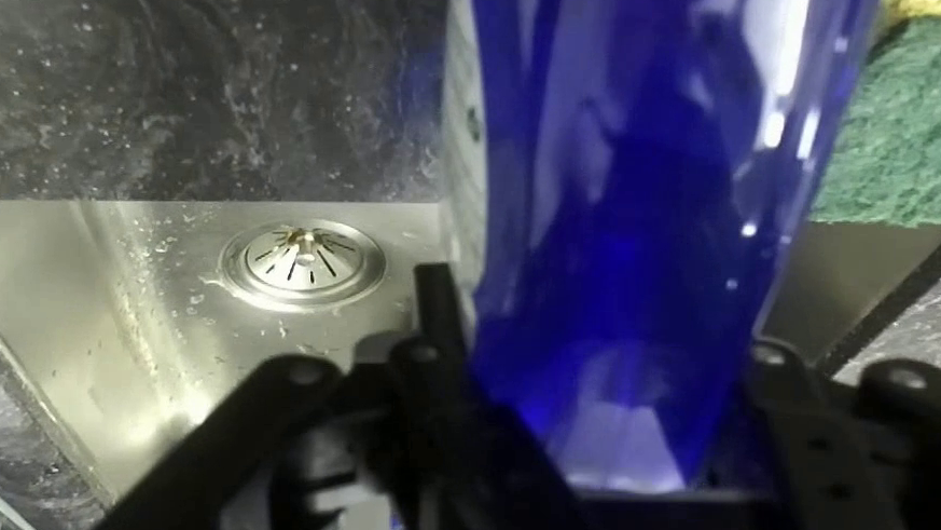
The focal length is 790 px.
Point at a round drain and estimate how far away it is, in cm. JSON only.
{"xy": [303, 263], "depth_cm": 56.9}
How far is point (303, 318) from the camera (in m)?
0.625
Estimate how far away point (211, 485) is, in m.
0.094
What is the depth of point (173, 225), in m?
0.504
